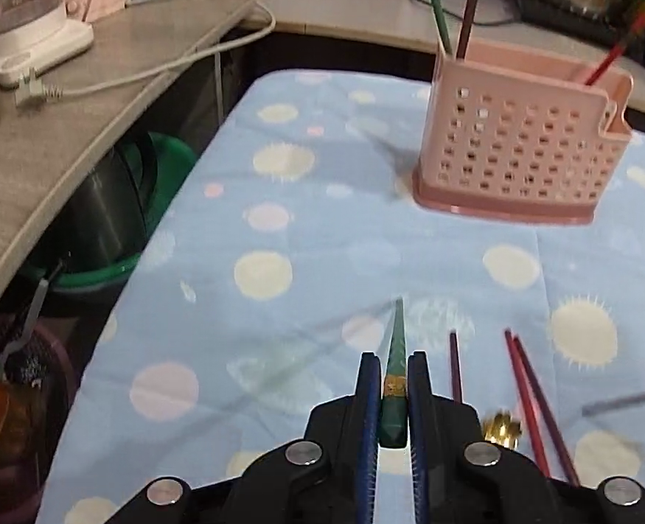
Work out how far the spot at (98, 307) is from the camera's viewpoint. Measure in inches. 23.0
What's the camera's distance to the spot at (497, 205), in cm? 38.7
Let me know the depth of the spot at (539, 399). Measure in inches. 10.9
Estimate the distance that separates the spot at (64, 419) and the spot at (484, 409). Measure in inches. 19.0
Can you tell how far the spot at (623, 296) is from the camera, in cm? 33.1
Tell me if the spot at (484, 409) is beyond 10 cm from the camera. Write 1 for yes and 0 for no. 1
